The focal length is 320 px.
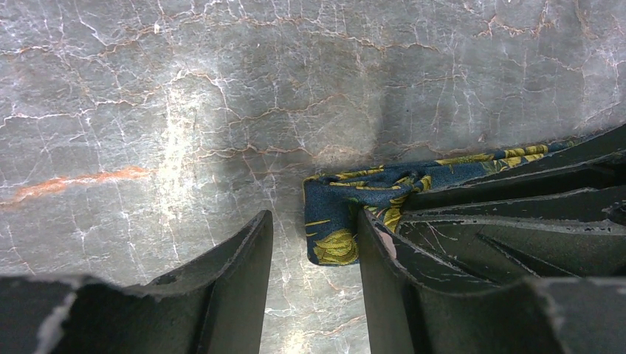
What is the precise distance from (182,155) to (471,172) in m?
0.148

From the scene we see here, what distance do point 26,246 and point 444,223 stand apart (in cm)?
18.4

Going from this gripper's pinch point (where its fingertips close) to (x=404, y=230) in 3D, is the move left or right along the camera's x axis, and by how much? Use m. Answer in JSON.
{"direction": "right", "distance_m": 0.041}

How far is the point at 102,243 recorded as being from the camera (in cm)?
15.1

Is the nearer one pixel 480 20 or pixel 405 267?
pixel 405 267

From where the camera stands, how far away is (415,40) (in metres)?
0.162

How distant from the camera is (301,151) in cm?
16.2

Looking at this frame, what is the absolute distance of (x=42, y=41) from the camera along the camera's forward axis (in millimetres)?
128

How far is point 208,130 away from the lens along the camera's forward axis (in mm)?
150

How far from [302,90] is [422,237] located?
3.47 inches

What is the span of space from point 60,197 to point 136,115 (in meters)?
0.050

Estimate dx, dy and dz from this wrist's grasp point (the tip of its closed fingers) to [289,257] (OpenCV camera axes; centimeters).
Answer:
(-1.3, 2.4, 2.4)

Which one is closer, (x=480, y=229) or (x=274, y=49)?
(x=480, y=229)

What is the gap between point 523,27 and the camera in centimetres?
17.3

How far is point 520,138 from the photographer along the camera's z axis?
7.42 inches

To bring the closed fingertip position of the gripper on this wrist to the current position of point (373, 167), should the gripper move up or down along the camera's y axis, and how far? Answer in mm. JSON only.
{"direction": "up", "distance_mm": 24}

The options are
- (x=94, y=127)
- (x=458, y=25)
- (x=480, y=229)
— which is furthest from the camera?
(x=458, y=25)

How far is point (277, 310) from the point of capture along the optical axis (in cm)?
17.9

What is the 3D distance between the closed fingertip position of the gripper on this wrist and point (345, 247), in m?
0.021

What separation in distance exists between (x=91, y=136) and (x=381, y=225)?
13.0cm

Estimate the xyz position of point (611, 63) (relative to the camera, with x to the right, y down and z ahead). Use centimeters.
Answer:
(17.7, -6.9, 19.1)

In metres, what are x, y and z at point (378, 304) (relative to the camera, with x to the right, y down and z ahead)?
(0.018, 0.039, 0.097)

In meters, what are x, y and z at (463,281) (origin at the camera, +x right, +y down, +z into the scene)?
(0.032, 0.023, 0.070)

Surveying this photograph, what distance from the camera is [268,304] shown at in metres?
0.177

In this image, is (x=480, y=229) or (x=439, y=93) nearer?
(x=480, y=229)

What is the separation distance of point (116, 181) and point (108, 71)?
0.160 ft

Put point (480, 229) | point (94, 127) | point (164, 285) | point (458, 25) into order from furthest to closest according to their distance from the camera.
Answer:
point (458, 25) > point (94, 127) > point (480, 229) > point (164, 285)
